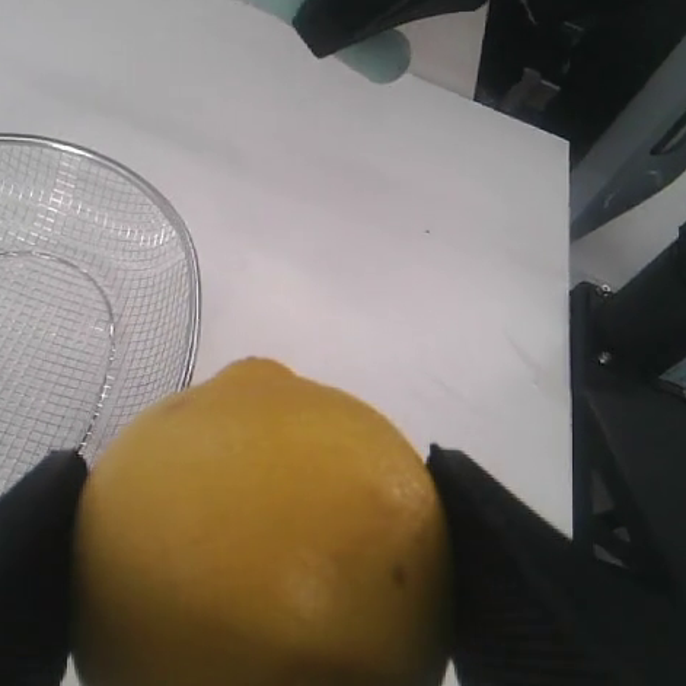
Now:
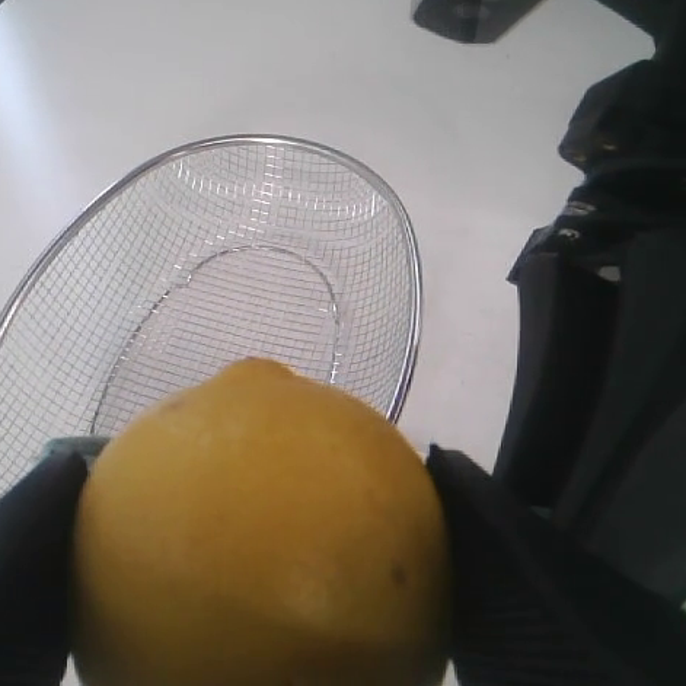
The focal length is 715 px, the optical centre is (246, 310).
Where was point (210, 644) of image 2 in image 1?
moved
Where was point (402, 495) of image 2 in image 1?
moved
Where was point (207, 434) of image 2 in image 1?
moved
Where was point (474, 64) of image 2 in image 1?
[266, 106]
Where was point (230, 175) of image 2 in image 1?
[18, 175]
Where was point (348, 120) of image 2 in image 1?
[145, 135]
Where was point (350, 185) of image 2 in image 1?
[142, 209]
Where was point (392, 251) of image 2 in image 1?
[176, 282]
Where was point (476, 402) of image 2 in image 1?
hidden
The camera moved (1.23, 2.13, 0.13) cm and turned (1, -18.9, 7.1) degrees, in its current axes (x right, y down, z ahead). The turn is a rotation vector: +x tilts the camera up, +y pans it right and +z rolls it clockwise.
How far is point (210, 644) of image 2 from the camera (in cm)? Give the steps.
Match in image 1: it moved, so can't triangulate
Depth by eye ≈ 8.5 cm
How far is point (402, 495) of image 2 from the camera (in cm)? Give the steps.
Match in image 1: it moved, so can't triangulate
Depth by eye ≈ 9.7 cm
